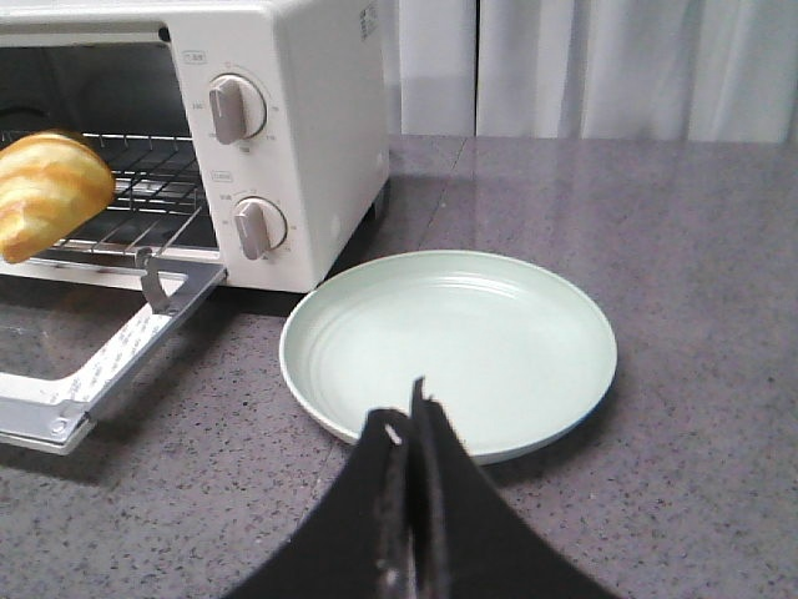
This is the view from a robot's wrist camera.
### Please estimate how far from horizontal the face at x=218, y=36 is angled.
About 89°.

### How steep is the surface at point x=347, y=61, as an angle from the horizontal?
About 90°.

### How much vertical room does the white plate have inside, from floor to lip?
About 2.4cm.

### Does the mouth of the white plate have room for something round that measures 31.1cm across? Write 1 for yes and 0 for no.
0

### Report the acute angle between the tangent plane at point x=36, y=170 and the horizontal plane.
About 30°.

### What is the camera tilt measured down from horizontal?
About 34°.

